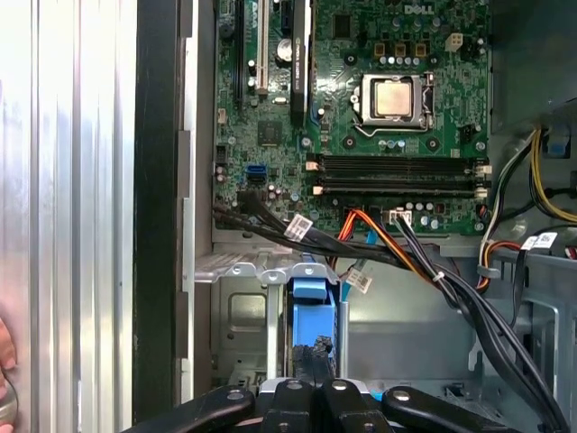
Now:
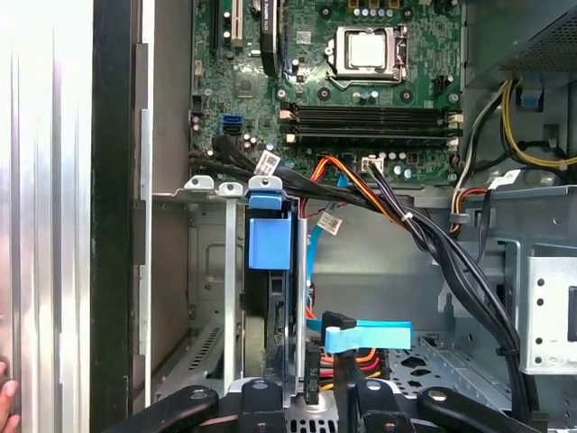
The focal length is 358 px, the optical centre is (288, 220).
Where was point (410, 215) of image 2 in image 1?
[442, 274]
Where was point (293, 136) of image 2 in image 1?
[320, 189]
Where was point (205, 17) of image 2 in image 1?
[228, 64]
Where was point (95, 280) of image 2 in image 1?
[137, 377]
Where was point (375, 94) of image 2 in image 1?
[401, 142]
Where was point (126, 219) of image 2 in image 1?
[170, 315]
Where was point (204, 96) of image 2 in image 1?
[227, 144]
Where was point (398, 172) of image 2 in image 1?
[424, 223]
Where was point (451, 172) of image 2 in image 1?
[478, 221]
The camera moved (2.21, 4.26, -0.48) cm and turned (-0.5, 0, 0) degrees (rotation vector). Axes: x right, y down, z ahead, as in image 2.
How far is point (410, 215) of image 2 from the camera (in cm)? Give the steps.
Match in image 1: (442, 274)
Lens distortion: small
Without the rotation = (442, 274) rotated by (0.5, 0, 0) degrees = (442, 271)
Disparity in y = 271 − 215 = 56 px
Pixels from centre = 271 − 220 = 51 px
Depth = (focal length × move down − pixels from centre × move ahead) ÷ disparity = (358 × 4.26 − 51 × (-0.48)) ÷ 56 = (1525.08 − (-24.48)) ÷ 56 = 1549.56 ÷ 56 = 27.7 cm
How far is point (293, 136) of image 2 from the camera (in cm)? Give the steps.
Match in image 1: (320, 189)
Lens distortion: small
Without the rotation = (320, 189) rotated by (0.5, 0, 0) degrees = (320, 186)
Disparity in y = 186 − 136 = 50 px
Pixels from centre = 186 − 220 = -34 px
Depth = (focal length × move down − pixels from centre × move ahead) ÷ disparity = (358 × 4.26 − (-34) × (-0.48)) ÷ 50 = (1525.08 − 16.32) ÷ 50 = 1508.76 ÷ 50 = 30.2 cm
